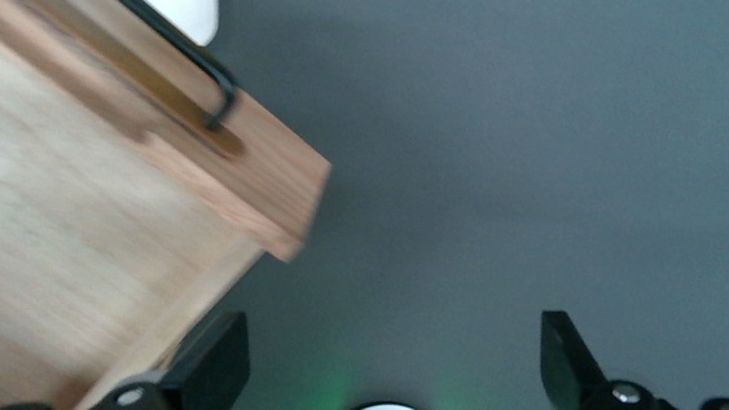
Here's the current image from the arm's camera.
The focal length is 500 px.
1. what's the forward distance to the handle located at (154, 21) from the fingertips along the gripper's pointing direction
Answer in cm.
10.8 cm
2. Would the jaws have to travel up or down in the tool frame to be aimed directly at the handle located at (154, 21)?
up
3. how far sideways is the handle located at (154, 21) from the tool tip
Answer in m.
0.125 m to the left
